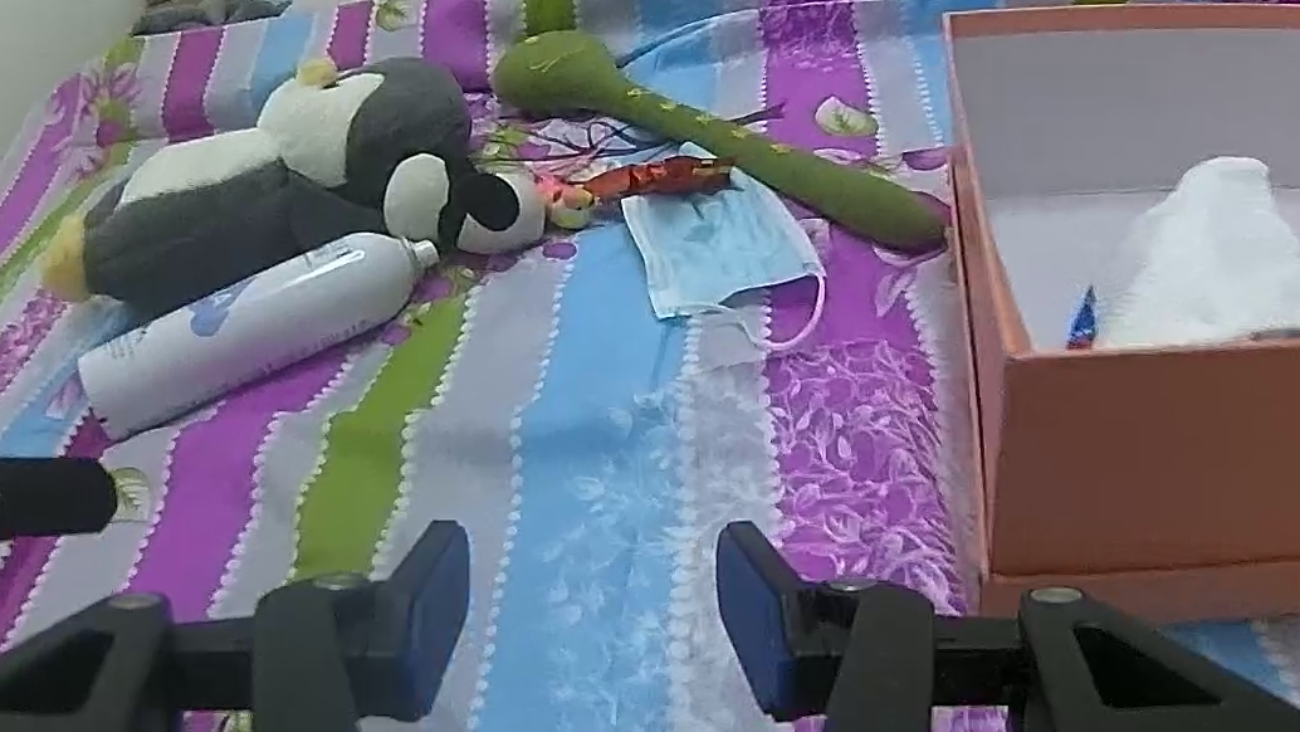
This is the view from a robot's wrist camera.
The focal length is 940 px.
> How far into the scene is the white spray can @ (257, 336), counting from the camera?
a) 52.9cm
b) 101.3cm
a)
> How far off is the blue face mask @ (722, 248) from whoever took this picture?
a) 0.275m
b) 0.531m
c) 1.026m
b)
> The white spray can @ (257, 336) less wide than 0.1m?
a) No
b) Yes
b)
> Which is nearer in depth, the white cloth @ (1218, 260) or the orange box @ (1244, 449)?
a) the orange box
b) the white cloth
a)
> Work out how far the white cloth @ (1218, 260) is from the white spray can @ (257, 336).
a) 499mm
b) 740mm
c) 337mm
a)
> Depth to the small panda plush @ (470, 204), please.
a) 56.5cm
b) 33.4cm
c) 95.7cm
a)
